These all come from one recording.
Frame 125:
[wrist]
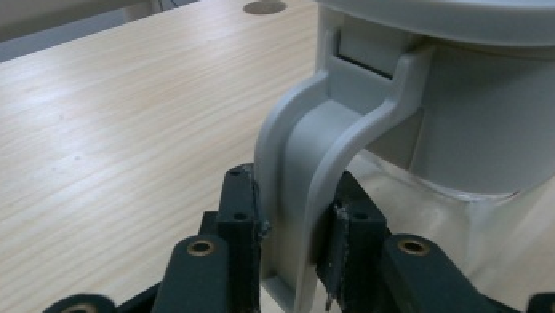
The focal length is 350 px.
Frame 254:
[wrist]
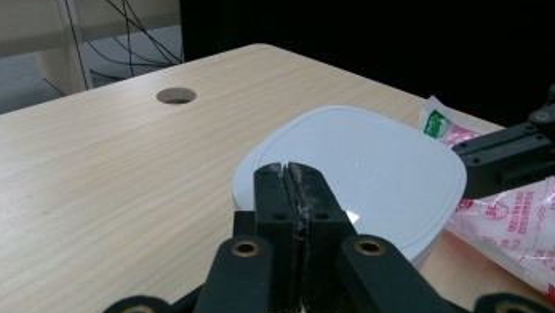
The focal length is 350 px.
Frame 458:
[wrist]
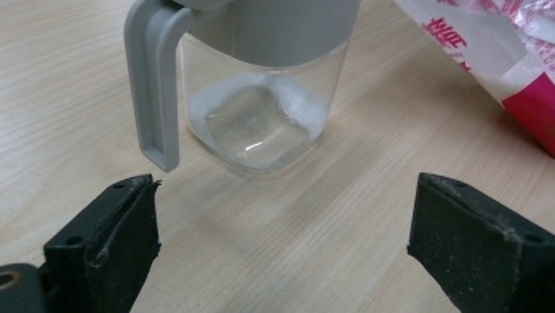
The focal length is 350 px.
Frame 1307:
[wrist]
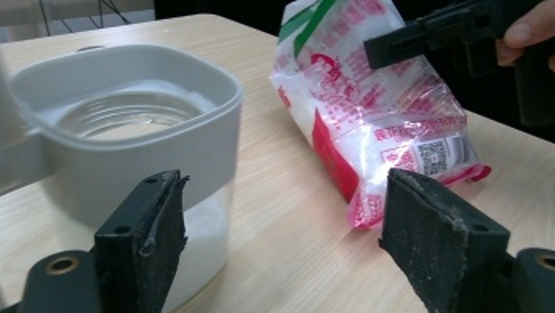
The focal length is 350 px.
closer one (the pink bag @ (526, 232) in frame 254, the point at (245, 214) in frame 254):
The point at (245, 214) in frame 254
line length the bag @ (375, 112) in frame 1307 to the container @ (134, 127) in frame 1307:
7 inches
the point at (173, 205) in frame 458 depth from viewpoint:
7 inches
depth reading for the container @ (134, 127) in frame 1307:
6 inches
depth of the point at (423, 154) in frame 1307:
10 inches
